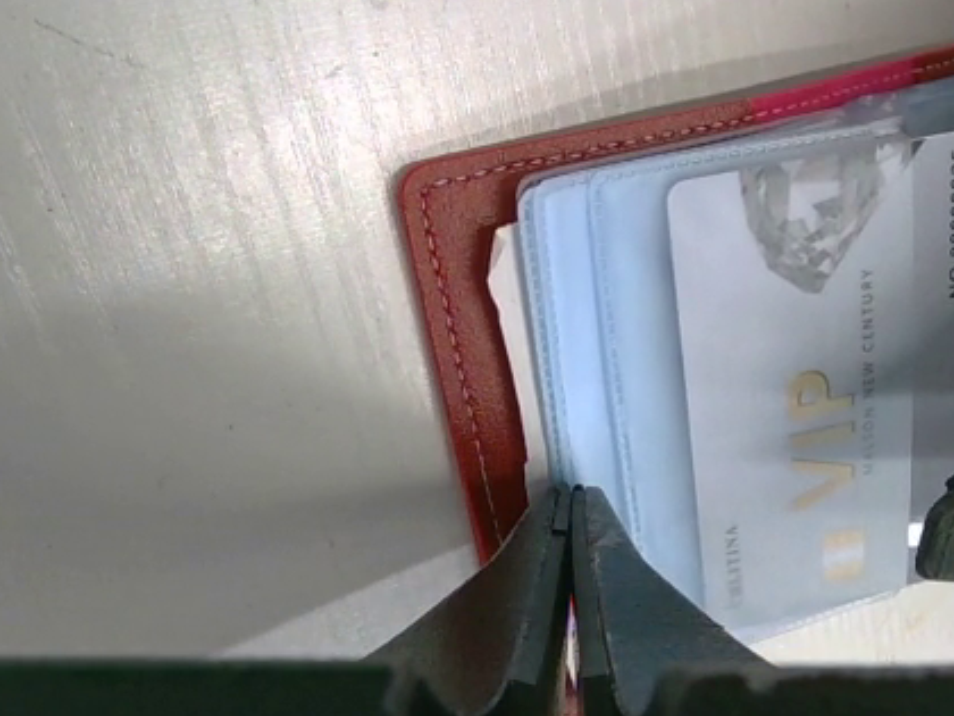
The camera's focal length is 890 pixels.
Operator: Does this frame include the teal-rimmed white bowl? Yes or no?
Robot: no
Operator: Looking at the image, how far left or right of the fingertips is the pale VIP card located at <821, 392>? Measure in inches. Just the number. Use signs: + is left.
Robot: -1.8
